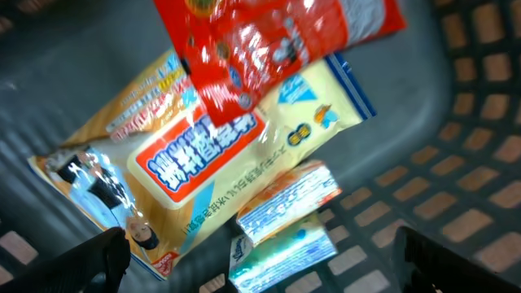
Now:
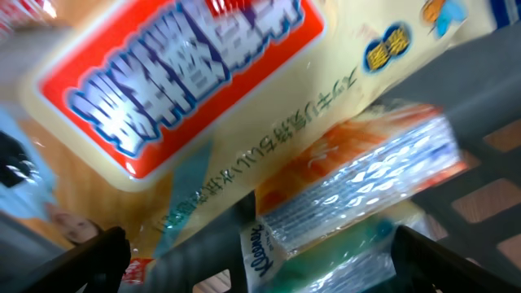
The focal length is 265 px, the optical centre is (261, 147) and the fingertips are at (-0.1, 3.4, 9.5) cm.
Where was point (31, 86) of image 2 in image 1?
[132, 158]
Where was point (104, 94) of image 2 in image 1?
[164, 161]
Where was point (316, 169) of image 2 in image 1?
[267, 194]
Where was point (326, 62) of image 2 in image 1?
[268, 142]
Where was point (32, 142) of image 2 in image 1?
[128, 185]
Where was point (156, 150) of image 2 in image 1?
[186, 187]
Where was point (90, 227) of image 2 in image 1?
[148, 231]
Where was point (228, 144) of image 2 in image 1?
[222, 183]
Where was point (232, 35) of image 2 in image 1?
[223, 133]
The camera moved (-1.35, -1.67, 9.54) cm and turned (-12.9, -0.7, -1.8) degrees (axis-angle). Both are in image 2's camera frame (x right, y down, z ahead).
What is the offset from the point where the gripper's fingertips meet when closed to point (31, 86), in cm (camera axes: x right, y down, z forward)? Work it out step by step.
Match in image 1: (132, 158)
Lens distortion: small
With the camera's turn undone = (132, 158) rotated by (12.9, 0.7, 1.8) degrees = (134, 94)
Shift in x = 134 − 31 = 103 px
Pixels from centre = 134 − 261 = -127 px
Depth = (focal length × move right − pixels from centre × move ahead) ÷ shift = (265 × (-1.35) − (-127) × 9.54) ÷ 103 = (-357.75 − (-1211.58)) ÷ 103 = 853.83 ÷ 103 = 8.3 cm
Right of the camera = (x − centre x) × depth ÷ focal length = (31 − 261) × 8.3 ÷ 265 = -7.2 cm
Down from the camera = (y − centre y) × depth ÷ focal length = (86 − 147) × 8.3 ÷ 265 = -1.9 cm
From the fingertips = (right, down, depth) − fingertips = (-7.2, -1.9, 8.3) − (-0.1, 3.4, 9.5) = (-7.1, -5.3, -1.2) cm
Is that point where the fingertips would close? no
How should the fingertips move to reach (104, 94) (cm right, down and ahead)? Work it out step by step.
Match in image 1: (164, 161)
Lens distortion: small
With the camera's turn undone = (164, 161) rotated by (12.9, 0.7, 1.8) degrees = (167, 98)
Shift in x = 167 − 104 = 63 px
Pixels from centre = 167 − 261 = -94 px
Depth = (focal length × move right − pixels from centre × move ahead) ÷ shift = (265 × (-1.35) − (-94) × 9.54) ÷ 63 = (-357.75 − (-896.76)) ÷ 63 = 539.01 ÷ 63 = 8.6 cm
Right of the camera = (x − centre x) × depth ÷ focal length = (104 − 261) × 8.6 ÷ 265 = -5.1 cm
Down from the camera = (y − centre y) × depth ÷ focal length = (94 − 147) × 8.6 ÷ 265 = -1.7 cm
From the fingertips = (right, down, depth) − fingertips = (-5.1, -1.7, 8.6) − (-0.1, 3.4, 9.5) = (-5.0, -5.1, -0.9) cm
Is that point where the fingertips would close? no
